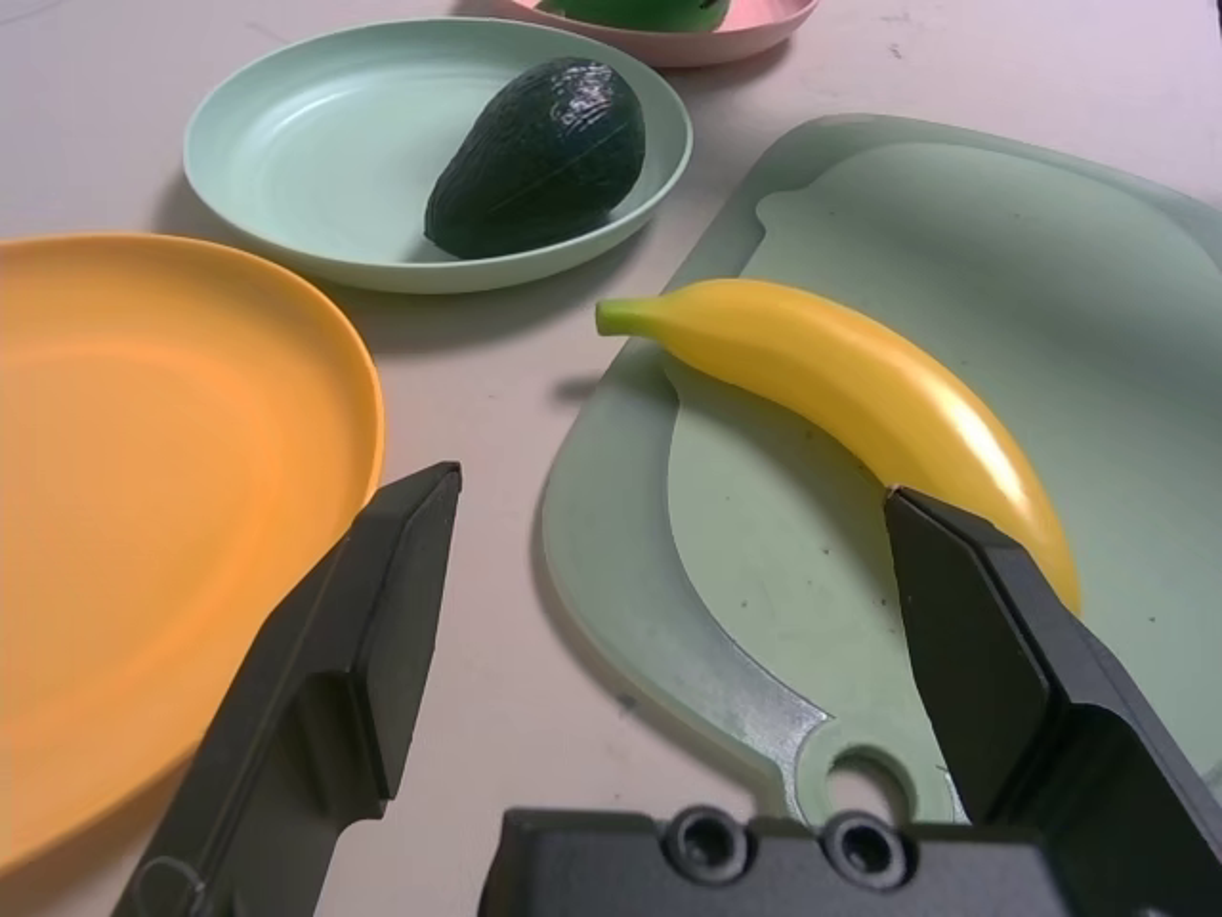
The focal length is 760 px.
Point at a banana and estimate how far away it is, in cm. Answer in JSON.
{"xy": [778, 342], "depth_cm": 23.0}
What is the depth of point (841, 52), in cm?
43.8
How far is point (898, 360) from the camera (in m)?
0.220
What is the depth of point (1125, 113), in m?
0.401
